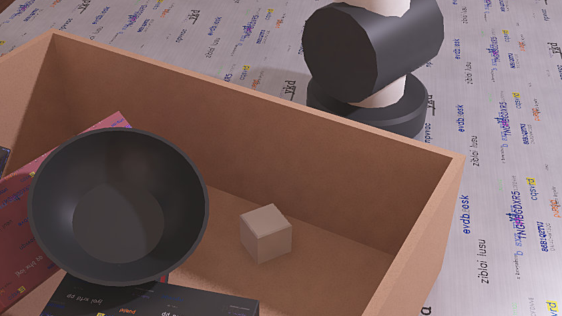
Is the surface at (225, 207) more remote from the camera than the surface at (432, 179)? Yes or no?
Yes
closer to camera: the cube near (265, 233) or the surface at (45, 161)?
Pretty sure it's the surface at (45, 161).
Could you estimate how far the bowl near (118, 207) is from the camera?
I'd say 507mm.
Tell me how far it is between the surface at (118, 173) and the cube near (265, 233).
It comes to 129mm.
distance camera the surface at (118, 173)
That's 516mm.
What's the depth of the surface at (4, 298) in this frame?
It's 454mm away.
